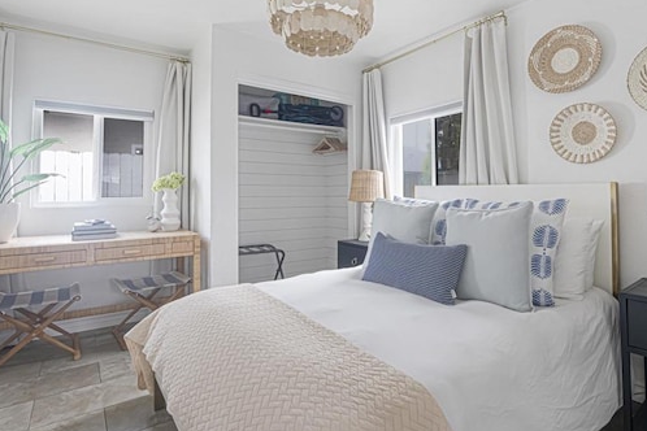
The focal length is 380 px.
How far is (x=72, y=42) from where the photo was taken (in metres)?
3.26

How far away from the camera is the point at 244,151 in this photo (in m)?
4.24

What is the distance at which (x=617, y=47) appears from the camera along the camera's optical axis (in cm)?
213

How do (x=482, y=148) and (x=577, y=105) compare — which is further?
(x=482, y=148)

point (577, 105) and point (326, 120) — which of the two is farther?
point (326, 120)

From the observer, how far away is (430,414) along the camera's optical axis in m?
1.05

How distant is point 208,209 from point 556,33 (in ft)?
9.54

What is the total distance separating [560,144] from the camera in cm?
241

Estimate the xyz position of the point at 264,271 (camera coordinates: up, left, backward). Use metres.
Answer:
(-0.64, 0.67, -4.43)

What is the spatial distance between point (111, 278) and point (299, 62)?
261cm

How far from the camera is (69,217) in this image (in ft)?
11.1

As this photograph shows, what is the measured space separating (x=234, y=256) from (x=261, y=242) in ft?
3.64

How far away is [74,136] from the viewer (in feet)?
11.3

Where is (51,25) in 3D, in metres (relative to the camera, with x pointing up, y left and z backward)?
(1.58, 2.24, -3.14)

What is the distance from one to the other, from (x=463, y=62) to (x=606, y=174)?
1362mm

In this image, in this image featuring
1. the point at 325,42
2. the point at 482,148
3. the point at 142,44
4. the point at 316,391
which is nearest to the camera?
the point at 316,391

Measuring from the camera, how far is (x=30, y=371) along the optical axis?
2.71 meters

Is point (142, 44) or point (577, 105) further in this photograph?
point (142, 44)

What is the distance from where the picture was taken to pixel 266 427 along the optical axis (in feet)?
3.26

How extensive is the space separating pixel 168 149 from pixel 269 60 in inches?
50.7

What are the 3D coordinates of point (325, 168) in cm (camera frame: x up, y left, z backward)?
(61, -3, -476)

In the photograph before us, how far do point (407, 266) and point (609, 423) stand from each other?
133 cm

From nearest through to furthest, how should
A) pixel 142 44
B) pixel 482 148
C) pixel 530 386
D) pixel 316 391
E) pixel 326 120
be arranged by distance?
pixel 316 391 → pixel 530 386 → pixel 482 148 → pixel 142 44 → pixel 326 120
